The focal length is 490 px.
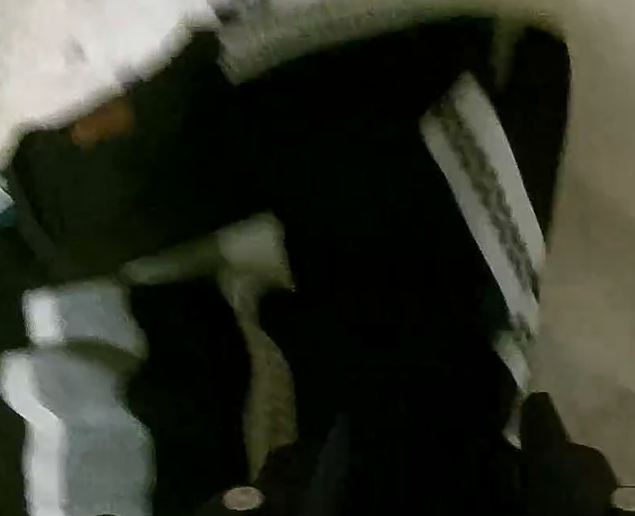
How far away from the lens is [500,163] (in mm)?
109

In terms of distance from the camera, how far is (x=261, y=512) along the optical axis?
7.4cm

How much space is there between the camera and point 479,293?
0.402 feet

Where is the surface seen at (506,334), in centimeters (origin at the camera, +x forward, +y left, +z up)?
(12.0, -4.9, -2.0)

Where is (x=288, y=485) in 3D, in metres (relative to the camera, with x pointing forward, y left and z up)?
(0.081, 0.007, -0.040)

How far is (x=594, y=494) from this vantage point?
6.6cm

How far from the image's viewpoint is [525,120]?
123mm

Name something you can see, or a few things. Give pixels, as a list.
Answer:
- dark garment (375,184)

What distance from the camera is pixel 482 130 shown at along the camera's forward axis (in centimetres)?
10.8

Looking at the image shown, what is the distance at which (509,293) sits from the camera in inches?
4.64

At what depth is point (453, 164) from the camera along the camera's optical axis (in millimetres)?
111
